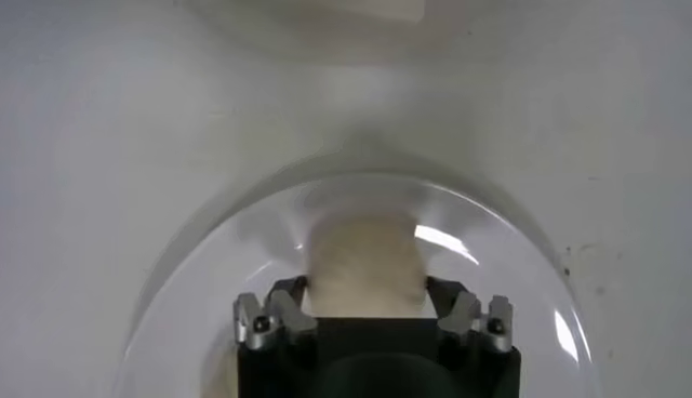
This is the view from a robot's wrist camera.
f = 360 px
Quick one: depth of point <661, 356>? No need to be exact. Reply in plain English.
The camera is 273 mm from point <661, 356>.
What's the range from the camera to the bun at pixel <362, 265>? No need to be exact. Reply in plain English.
I'd say 241 mm.
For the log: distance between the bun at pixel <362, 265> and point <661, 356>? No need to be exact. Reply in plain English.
Around 247 mm, point to point.
